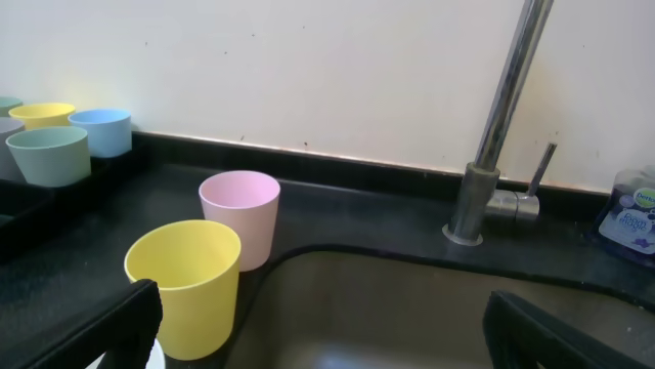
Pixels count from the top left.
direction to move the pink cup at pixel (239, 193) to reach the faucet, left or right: right
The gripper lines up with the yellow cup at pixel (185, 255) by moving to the left.
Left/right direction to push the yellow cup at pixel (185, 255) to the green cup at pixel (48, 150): left.
